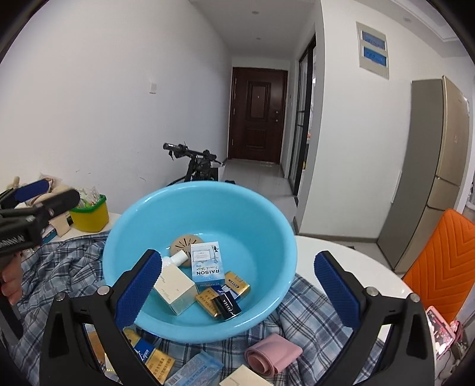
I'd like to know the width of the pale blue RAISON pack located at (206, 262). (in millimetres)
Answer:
55 millimetres
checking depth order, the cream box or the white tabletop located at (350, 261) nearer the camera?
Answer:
the cream box
